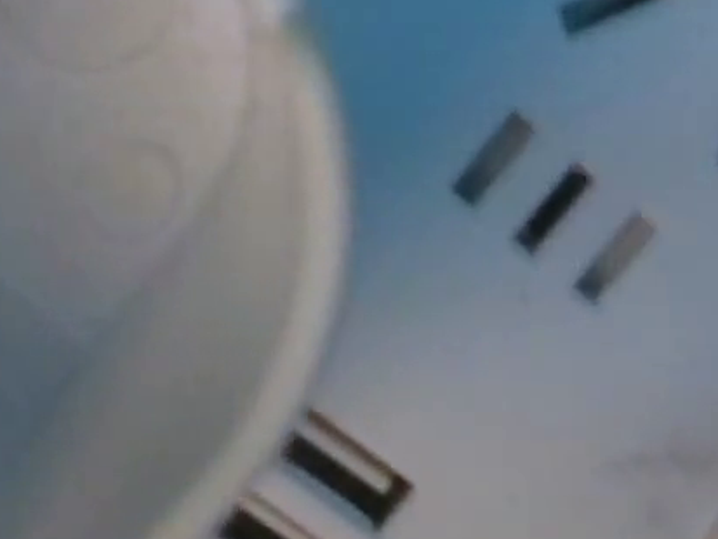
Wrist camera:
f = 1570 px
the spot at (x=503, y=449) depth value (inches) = 5.1
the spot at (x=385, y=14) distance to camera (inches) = 4.7
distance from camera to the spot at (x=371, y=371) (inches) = 5.0
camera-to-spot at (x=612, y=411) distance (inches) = 5.1
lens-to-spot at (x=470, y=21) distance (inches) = 4.7
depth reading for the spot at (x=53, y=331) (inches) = 4.9
